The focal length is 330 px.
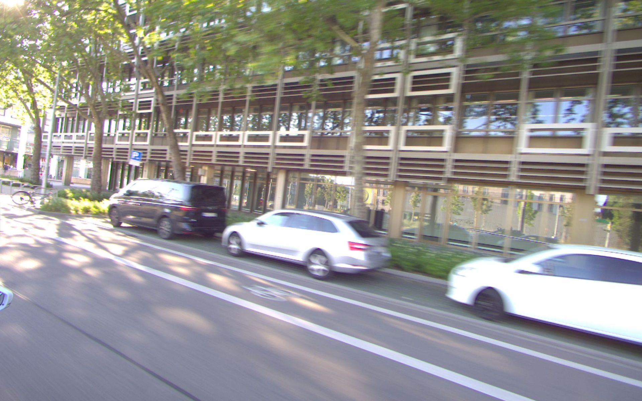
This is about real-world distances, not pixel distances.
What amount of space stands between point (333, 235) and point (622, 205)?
13.8 metres

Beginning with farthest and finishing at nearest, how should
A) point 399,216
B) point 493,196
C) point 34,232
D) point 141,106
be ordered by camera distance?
point 141,106, point 399,216, point 493,196, point 34,232

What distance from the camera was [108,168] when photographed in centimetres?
3250

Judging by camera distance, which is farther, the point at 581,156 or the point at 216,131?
the point at 216,131

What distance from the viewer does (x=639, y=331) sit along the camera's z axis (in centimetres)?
480

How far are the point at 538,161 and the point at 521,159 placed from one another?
56 centimetres

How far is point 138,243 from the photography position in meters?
9.63

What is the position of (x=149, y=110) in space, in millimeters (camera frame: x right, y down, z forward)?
(-13657, -7512, 26008)

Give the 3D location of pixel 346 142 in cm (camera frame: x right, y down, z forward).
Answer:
(133, -356, 1825)

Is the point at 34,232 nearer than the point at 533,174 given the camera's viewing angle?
Yes

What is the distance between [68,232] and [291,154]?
11.3 m

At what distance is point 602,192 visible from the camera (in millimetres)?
12760

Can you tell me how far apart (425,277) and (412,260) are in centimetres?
75

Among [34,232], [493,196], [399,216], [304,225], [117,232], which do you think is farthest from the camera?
[399,216]

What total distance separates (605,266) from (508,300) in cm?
152

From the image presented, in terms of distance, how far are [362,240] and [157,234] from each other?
8151mm

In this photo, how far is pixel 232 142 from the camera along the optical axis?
2269cm

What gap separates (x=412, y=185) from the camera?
56.2 feet

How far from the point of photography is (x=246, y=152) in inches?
811

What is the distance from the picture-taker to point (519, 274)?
18.4 ft

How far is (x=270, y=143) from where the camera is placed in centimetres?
1966

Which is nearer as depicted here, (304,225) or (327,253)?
(327,253)

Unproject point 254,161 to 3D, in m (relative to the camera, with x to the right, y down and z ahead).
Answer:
(-4.14, -2.79, 20.13)
